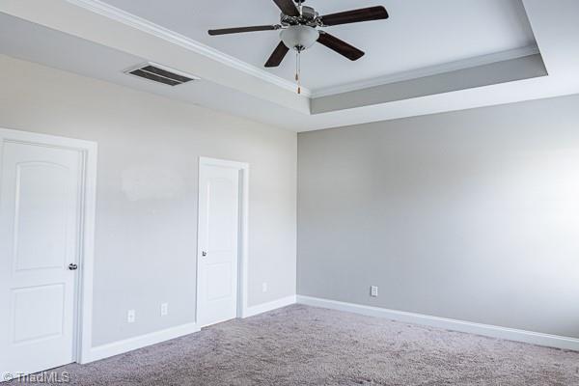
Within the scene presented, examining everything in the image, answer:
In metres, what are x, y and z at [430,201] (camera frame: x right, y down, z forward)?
(1.73, 0.10, 5.10)

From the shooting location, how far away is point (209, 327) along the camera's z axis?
4848 mm

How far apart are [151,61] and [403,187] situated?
3382 millimetres

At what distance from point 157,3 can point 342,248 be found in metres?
3.91

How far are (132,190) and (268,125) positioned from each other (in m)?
2.33

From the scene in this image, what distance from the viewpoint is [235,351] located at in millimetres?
4062

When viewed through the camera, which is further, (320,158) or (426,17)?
(320,158)

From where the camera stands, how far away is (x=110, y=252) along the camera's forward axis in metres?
3.89

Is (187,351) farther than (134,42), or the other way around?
(187,351)

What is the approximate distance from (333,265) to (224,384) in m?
2.86

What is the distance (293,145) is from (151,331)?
333 cm

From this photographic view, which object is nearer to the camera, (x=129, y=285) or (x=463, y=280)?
(x=129, y=285)

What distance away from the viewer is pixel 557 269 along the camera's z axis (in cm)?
429

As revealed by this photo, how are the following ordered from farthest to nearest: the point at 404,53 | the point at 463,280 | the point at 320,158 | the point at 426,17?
the point at 320,158 → the point at 463,280 → the point at 404,53 → the point at 426,17

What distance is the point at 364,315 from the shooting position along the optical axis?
5500 mm

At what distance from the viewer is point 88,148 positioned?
3.76m

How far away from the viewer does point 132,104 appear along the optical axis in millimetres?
4141

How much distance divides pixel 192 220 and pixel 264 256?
137 centimetres

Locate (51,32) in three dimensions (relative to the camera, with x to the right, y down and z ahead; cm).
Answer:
(-164, -110, 286)

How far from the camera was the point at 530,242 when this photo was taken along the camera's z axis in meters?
4.46

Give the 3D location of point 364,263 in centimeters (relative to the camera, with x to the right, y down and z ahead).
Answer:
(101, 95, 559)

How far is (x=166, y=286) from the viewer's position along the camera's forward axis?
14.4 feet

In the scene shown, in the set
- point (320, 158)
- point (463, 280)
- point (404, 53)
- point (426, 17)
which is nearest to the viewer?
point (426, 17)
